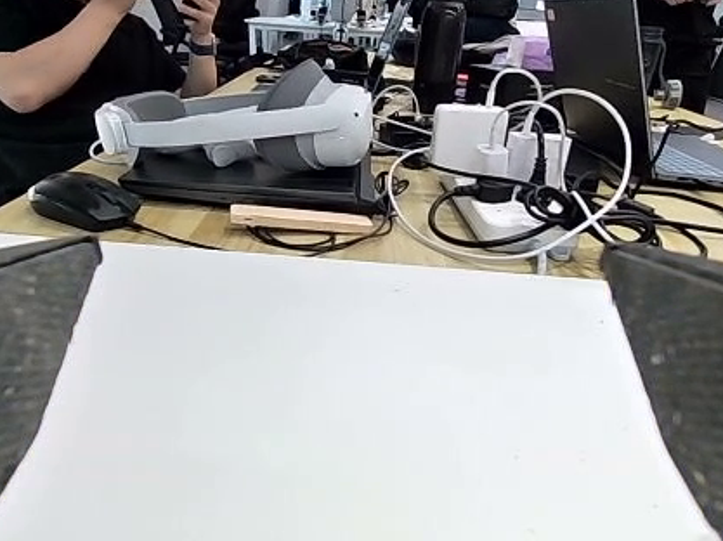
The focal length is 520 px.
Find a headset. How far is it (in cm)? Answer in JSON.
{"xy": [309, 122], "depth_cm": 52.0}
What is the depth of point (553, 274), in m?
0.457
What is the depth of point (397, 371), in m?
0.313
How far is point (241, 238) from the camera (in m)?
0.483
